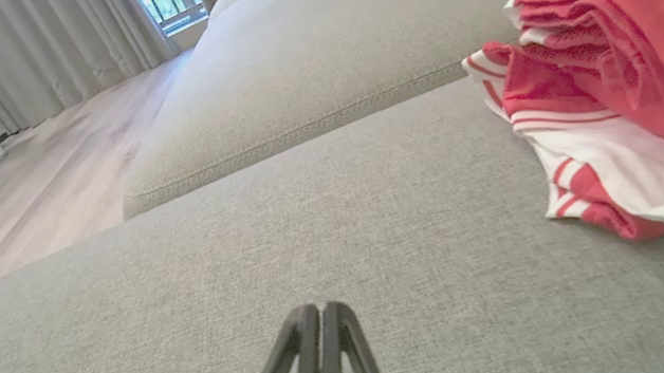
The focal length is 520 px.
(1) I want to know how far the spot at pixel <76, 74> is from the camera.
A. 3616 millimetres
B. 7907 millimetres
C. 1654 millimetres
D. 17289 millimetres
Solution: A. 3616 millimetres
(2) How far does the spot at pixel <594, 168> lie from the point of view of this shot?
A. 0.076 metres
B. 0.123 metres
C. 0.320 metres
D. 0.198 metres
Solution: D. 0.198 metres
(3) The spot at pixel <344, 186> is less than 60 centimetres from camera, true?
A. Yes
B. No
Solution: A. Yes
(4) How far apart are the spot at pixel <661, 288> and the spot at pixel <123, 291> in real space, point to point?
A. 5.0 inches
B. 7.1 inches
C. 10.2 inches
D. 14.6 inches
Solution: C. 10.2 inches
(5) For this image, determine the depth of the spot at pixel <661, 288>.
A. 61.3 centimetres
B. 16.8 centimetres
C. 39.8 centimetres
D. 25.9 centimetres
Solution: B. 16.8 centimetres
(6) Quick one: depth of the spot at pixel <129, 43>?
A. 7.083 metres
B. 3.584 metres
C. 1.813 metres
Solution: B. 3.584 metres
